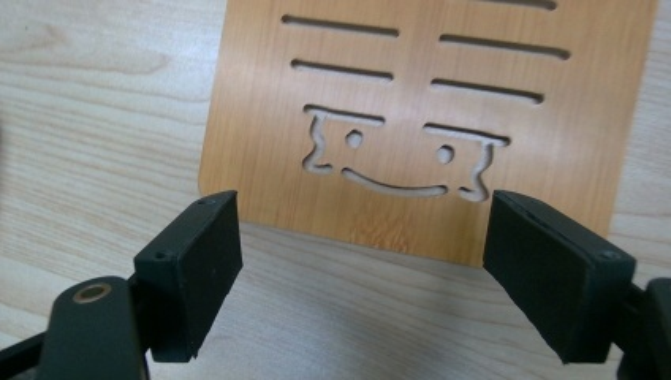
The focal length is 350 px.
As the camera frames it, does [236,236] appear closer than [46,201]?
Yes

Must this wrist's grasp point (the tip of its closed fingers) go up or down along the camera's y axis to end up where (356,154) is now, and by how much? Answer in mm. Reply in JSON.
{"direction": "up", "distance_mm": 19}

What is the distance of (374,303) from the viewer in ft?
0.403

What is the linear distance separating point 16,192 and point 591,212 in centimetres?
21.8

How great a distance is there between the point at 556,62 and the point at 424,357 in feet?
0.359

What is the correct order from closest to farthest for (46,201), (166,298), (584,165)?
(166,298) → (584,165) → (46,201)

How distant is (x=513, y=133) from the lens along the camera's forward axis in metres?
0.114

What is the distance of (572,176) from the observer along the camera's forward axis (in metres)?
0.112

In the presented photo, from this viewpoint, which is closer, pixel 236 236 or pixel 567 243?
pixel 567 243

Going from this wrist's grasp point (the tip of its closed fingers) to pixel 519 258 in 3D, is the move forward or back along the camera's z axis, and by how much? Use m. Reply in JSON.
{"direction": "back", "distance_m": 0.033}

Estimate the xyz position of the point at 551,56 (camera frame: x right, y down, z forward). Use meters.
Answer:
(0.071, -0.044, 0.113)

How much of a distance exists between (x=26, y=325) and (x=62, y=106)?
0.300 ft

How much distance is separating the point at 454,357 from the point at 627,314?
2.73 inches

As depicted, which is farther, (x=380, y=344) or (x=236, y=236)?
(x=380, y=344)

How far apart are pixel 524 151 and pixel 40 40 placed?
0.624 ft

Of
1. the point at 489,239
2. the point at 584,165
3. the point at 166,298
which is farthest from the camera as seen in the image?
the point at 584,165

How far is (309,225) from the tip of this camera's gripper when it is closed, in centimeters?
2.2

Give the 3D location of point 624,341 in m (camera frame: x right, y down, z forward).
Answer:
(0.052, 0.027, 0.061)

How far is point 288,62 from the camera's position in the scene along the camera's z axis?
0.125m

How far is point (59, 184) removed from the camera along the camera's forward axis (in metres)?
0.139

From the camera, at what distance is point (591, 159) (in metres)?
0.112

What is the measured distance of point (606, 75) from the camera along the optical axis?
11.1 centimetres

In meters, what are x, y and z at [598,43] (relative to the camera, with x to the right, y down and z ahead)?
(0.086, -0.047, 0.111)

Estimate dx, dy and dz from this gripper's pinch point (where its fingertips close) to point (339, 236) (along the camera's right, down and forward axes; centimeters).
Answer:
(-0.7, 1.0, 1.0)

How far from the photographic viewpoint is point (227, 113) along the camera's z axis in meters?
0.128

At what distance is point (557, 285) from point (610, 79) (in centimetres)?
8.2

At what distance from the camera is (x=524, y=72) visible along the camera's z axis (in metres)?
0.114
